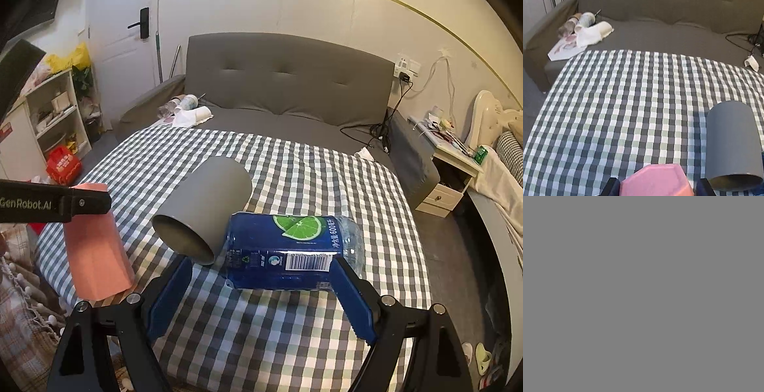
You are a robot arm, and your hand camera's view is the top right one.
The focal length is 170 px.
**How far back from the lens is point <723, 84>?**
Roughly 30.3 cm from the viewpoint.

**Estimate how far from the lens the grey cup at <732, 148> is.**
The depth is 14.9 cm.

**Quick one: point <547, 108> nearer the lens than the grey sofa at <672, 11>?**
Yes.

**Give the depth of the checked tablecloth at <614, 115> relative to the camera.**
It's 25.1 cm away.

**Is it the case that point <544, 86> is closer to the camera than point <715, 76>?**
No.

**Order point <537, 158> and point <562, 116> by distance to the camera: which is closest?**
point <537, 158>

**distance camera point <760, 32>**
Roughly 87.0 cm.

